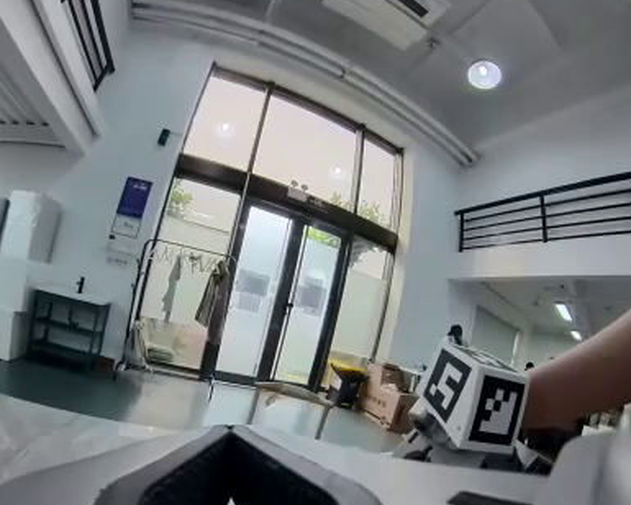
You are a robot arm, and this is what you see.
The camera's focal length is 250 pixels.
Is the point at (99, 172) further away from the camera than the point at (367, 332)?
Options: Yes | No
No
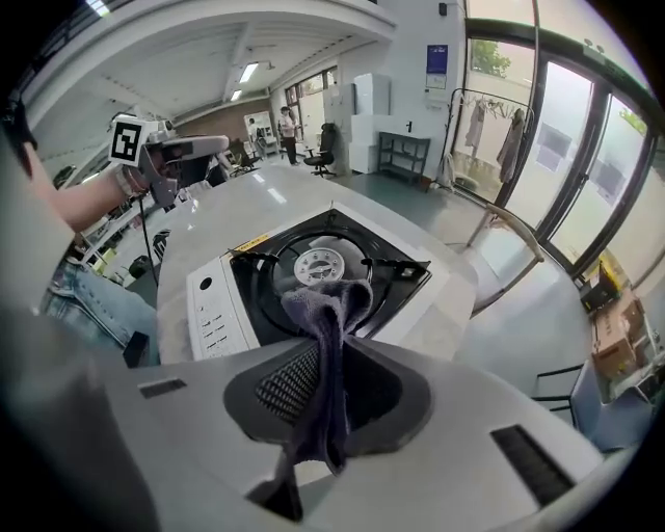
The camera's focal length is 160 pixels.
Is the point at (378, 202) further away from the camera than the point at (322, 147)?
Options: No | Yes
No
